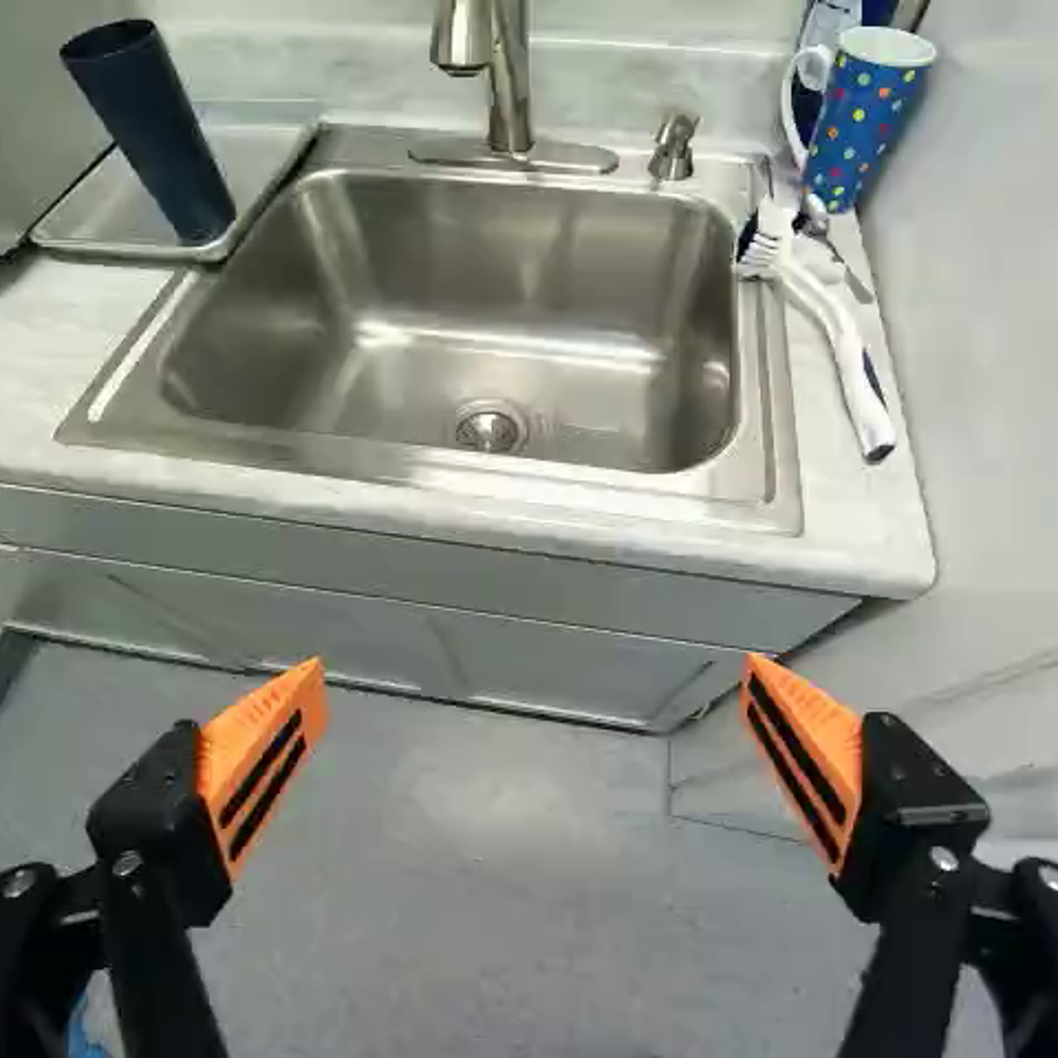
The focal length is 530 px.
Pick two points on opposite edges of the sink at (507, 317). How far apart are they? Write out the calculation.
Actual size ≈ 61.6 cm
Opposite edges: (173, 282), (780, 347)
Apparent size = √((780 - 173)² + (347 - 282)²) = 610 px
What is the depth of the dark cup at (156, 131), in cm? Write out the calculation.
Actual size ≈ 7.7 cm
Opposite edges: (122, 149), (194, 113)
Apparent size = √((194 - 122)² + (149 - 113)²) = 80 px
Distance from the camera = focal length · actual size / apparent size = 530 · 7.7 / 80 = 51.0 cm
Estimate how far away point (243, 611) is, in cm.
74.6
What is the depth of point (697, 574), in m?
0.419
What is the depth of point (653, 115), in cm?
65.1
